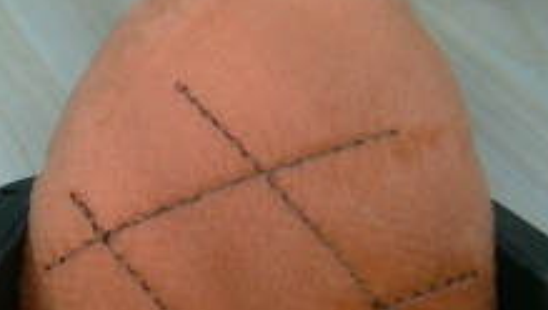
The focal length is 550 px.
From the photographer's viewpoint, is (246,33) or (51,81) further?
(51,81)

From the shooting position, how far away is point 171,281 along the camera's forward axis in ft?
0.212

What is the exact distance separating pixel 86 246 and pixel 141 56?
0.026 meters

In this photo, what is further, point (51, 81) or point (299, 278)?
point (51, 81)

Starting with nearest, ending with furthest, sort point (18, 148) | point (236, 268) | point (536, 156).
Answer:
point (236, 268)
point (18, 148)
point (536, 156)

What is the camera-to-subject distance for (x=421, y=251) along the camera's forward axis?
7.0 cm

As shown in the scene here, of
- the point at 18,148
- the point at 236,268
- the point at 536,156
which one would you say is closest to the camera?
the point at 236,268

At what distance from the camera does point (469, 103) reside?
18.6cm

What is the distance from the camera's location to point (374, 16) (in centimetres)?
7.6

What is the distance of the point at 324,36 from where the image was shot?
0.236 feet

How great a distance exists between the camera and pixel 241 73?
0.225 ft

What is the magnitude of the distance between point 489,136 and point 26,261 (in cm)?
15.2

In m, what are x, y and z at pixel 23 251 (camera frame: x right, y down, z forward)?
(-0.035, 0.014, 0.072)

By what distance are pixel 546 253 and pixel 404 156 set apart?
2.5 cm

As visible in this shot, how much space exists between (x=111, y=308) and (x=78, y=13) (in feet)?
0.465

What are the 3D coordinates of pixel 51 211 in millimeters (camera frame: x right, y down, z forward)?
(-29, 7, 67)

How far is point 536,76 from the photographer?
7.60 inches

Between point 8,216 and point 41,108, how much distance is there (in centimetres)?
9.9

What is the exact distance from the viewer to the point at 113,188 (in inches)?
2.59

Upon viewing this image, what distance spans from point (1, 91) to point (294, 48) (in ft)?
0.435

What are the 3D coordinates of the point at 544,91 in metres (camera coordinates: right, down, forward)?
(0.085, -0.020, 0.191)

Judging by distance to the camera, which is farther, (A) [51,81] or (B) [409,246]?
(A) [51,81]

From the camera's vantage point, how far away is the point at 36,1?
179 millimetres
